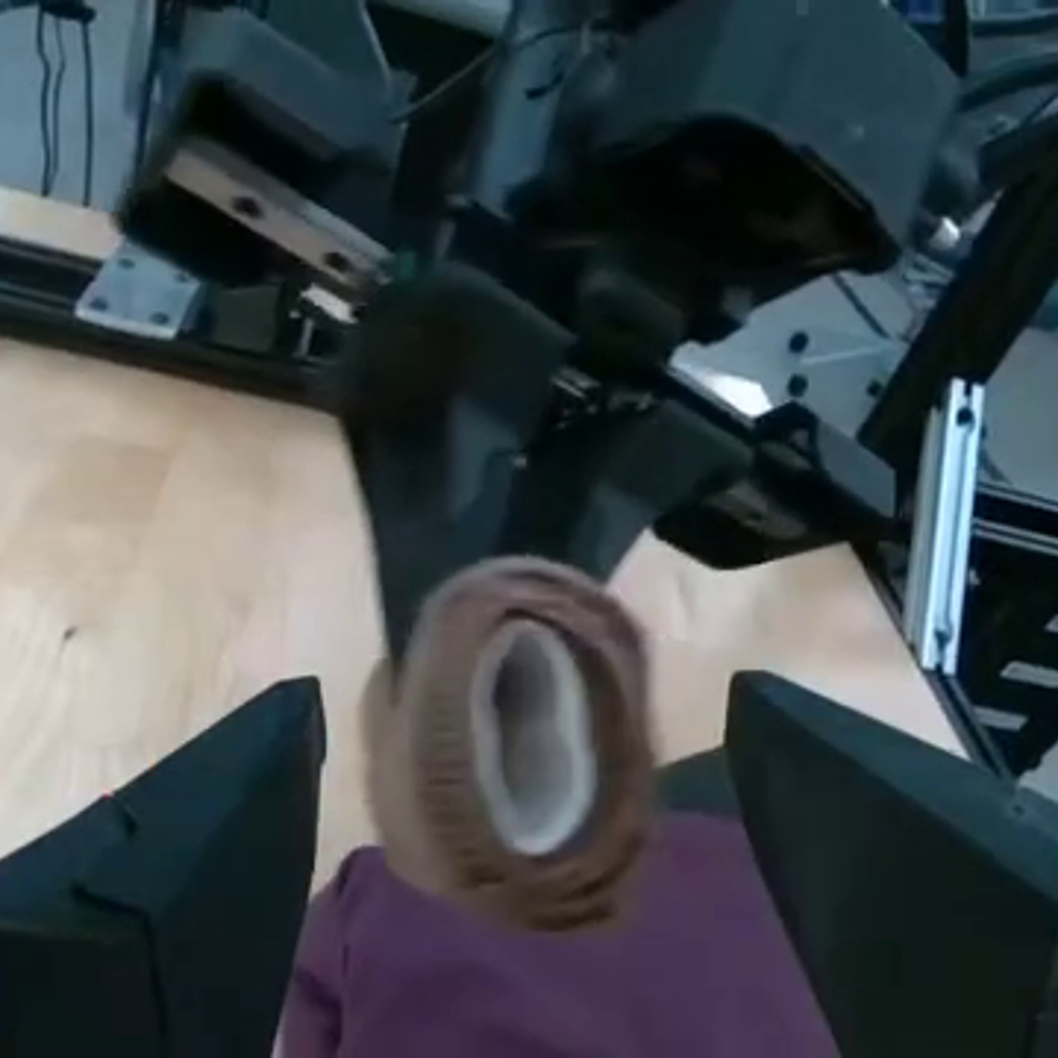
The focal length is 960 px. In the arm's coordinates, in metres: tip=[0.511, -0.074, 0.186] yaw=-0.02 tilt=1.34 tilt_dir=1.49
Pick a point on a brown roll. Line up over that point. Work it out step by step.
Brown roll: at (506, 706)
Where the gripper would land: (527, 705)
Gap right in the image ≈ -0.002 m
Gap up in the image ≈ 0.002 m
Image right, in the arm's axes = (cos(yaw), sin(yaw)) = (cos(-0.02), sin(-0.02)) = (1.000, -0.020)
Image up, in the arm's axes = (-sin(yaw), cos(yaw)) = (0.020, 1.000)
Move = gap right * image right + gap up * image up = -0.002 * (1.000, -0.020) + 0.002 * (0.020, 1.000) = (-0.002, 0.002) m
Target = tip + move = (0.511, -0.074) + (-0.002, 0.002) = (0.509, -0.072) m
Length of the move = sqrt((-0.002)^2 + 0.002^2) = 0.003 m
Lined up to begin with (within 0.02 m)? 0.003 < 0.02, so yes
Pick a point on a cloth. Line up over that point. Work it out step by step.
Cloth: at (427, 983)
Where the gripper would land: (527, 705)
Gap right in the image ≈ 0.020 m (measured parallel to the ground, though from here the point appears left of the landing spot)
Gap up in the image ≈ 0.040 m (measured parallel to the ground, though from here the point appears below the landing spot)
Image right, in the arm's axes = (cos(yaw), sin(yaw)) = (cos(-0.02), sin(-0.02)) = (1.000, -0.020)
Image up, in the arm's axes = (-sin(yaw), cos(yaw)) = (0.020, 1.000)
Move = gap right * image right + gap up * image up = 0.020 * (1.000, -0.020) + 0.040 * (0.020, 1.000) = (0.021, 0.040) m
Target = tip + move = (0.511, -0.074) + (0.021, 0.040) = (0.532, -0.034) m
Length of the move = sqrt(0.021^2 + 0.040^2) = 0.045 m
Lined up to begin with (within 0.02 m)? 0.045 >= 0.02, so no
